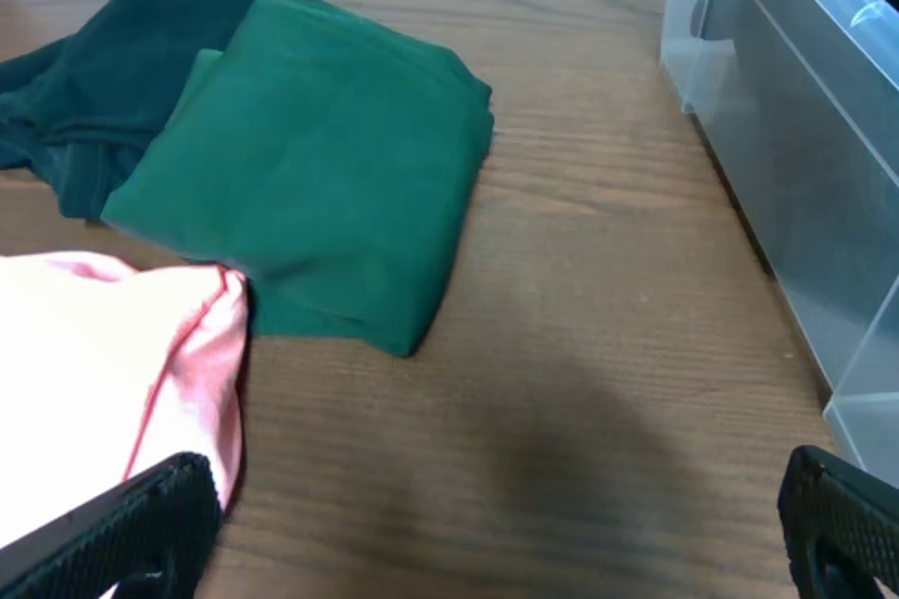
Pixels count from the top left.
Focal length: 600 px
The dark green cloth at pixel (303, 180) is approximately 4.9 inches in width.
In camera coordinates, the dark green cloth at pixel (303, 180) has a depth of 9.4 inches.
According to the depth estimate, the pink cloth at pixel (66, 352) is 7.9 inches from the camera.
